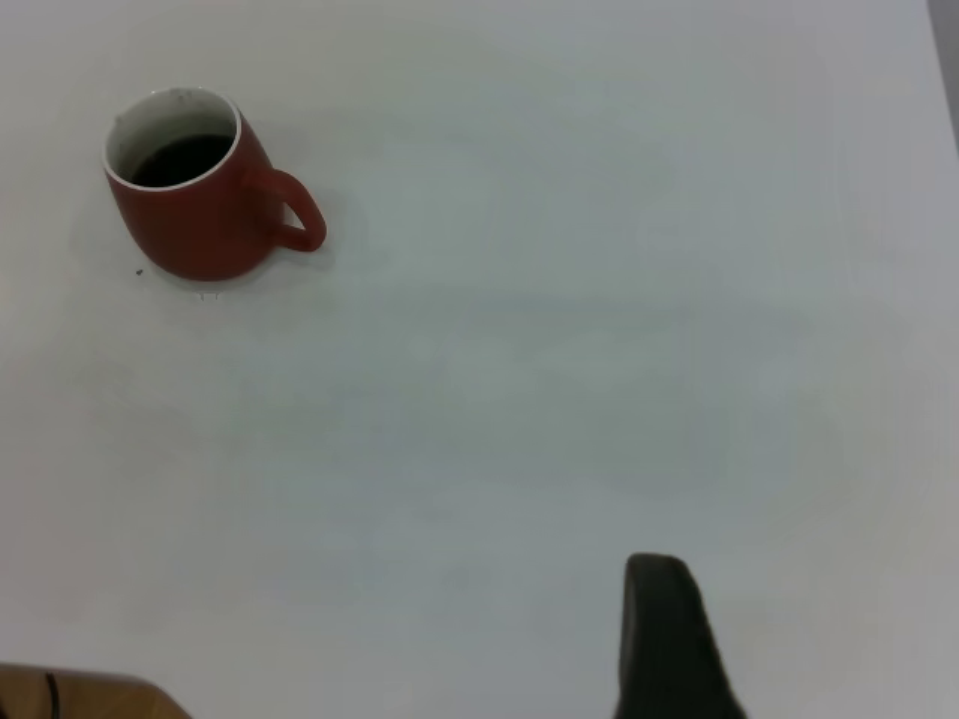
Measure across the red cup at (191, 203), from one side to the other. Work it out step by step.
Real size ≈ 10.0 cm
Edge pixels: (141, 247), (261, 145)
Size in pixels = √((261 − 141)² + (247 − 145)²) = 157 px
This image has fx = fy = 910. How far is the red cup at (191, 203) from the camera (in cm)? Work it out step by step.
Depth = focal length × real size ÷ size in pixels = 910 × 10.0 ÷ 157 = 58.0 cm
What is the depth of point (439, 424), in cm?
52.4
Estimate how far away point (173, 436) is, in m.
0.531
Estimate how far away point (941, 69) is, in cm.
63.9
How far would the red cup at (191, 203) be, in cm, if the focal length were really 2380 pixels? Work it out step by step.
Depth = focal length × real size ÷ size in pixels = 2380 × 10.0 ÷ 157 = 151.6 cm
